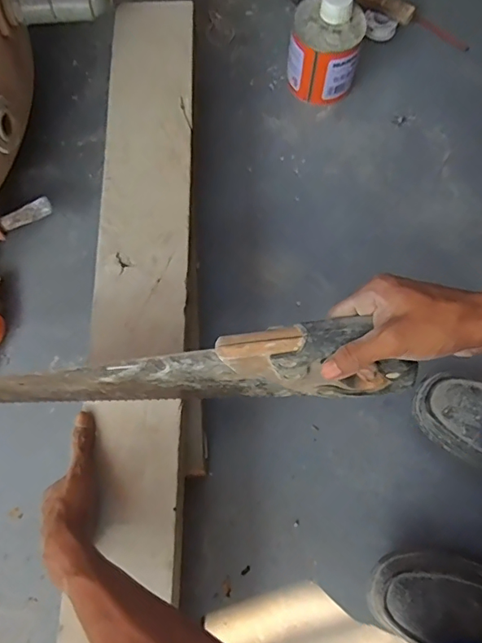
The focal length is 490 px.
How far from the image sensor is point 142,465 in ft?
1.532

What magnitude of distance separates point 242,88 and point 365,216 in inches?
10.90

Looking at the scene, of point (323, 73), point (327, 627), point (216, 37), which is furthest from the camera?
point (216, 37)

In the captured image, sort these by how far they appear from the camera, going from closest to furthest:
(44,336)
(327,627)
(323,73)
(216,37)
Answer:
(327,627)
(44,336)
(323,73)
(216,37)

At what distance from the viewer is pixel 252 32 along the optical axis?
814 millimetres

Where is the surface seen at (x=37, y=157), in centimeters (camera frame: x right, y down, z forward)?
(-28.8, -22.7, 73.3)

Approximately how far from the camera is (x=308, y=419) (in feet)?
1.910

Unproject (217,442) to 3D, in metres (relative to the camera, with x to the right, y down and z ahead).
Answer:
(-0.027, 0.143, 0.559)

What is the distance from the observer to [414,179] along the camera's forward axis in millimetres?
718

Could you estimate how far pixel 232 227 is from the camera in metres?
0.687

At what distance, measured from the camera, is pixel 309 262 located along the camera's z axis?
667 millimetres

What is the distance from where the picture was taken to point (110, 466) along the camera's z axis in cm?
46.7

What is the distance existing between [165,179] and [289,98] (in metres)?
0.288

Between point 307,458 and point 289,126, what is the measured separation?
18.87 inches

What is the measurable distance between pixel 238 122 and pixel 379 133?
20.5 centimetres

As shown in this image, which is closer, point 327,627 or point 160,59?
point 327,627

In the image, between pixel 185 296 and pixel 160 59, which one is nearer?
pixel 185 296

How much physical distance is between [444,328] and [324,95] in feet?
1.741

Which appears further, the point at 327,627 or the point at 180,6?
the point at 180,6

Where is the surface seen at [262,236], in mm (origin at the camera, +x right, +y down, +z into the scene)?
(30, -111, 680)

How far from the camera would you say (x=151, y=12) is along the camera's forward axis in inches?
26.36

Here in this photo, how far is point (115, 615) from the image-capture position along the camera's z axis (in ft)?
0.993

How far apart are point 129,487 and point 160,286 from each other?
0.213m
